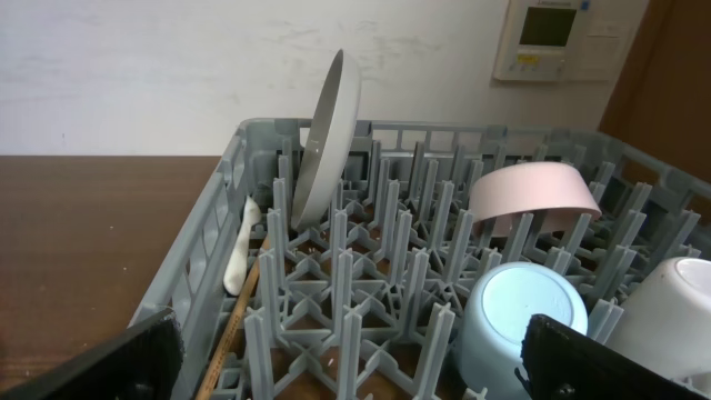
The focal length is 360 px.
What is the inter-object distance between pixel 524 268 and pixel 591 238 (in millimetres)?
285

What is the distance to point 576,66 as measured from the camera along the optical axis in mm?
599

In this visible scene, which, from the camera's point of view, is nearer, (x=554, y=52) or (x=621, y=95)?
(x=554, y=52)

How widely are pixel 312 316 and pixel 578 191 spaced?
0.819 ft

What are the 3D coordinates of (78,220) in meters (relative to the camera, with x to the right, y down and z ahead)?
(-0.323, 0.026, 0.421)

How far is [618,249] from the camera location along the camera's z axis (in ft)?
0.905

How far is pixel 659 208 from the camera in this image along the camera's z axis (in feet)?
1.370

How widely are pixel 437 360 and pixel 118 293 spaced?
0.285 meters

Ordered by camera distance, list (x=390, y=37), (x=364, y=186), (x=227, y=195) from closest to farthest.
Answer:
(x=227, y=195), (x=364, y=186), (x=390, y=37)

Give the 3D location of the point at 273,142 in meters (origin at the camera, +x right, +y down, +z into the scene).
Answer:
(-0.103, -0.074, 0.475)

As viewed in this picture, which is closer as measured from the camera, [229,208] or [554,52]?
[229,208]

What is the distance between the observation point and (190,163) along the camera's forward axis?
0.574 metres

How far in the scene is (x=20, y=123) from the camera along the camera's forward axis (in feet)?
1.768

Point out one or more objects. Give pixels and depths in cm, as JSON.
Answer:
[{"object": "fork", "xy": [239, 258], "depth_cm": 33.2}, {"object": "wall panel", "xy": [544, 39], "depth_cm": 56.9}]

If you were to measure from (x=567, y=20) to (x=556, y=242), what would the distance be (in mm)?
375

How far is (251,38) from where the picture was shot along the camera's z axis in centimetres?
53.2

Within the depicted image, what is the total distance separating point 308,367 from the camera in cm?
25.9

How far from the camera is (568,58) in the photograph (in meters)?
0.590
